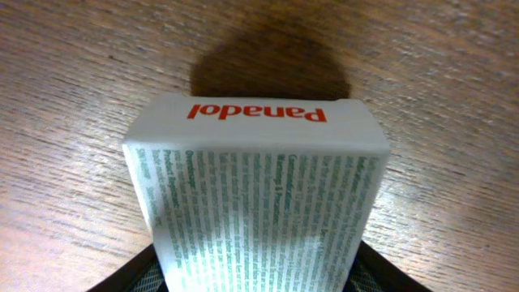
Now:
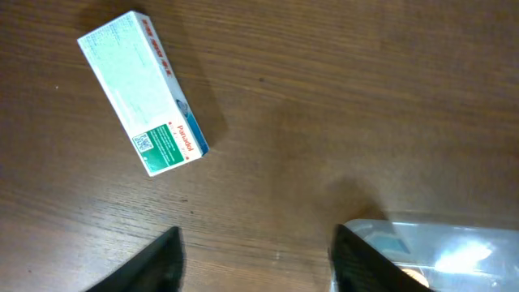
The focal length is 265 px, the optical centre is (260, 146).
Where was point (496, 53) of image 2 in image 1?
out of view
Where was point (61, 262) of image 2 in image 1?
out of view
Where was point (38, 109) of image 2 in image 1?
out of view
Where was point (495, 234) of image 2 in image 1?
out of view
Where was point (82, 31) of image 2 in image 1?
out of view
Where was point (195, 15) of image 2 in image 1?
out of view
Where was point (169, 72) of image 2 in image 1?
out of view
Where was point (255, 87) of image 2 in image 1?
out of view
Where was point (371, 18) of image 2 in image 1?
out of view
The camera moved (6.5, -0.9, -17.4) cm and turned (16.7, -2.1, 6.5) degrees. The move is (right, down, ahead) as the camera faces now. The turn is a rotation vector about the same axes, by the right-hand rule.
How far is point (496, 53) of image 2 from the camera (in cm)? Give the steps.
Same point in image 1: out of view, so can't triangulate
Estimated depth ≈ 19.9 cm
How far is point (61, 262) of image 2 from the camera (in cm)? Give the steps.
Same point in image 1: out of view, so can't triangulate
Estimated depth ≈ 29.2 cm
